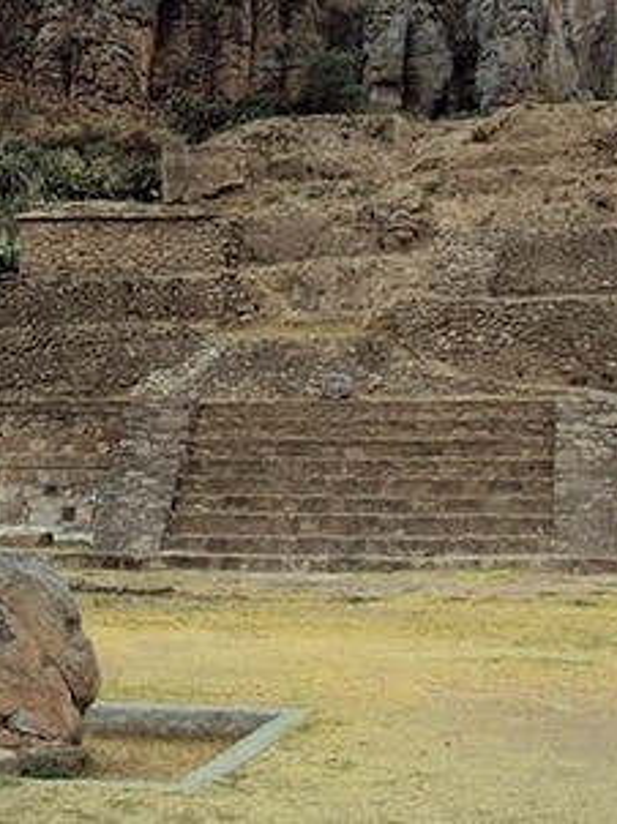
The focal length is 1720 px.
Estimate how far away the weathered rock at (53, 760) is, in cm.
764.5
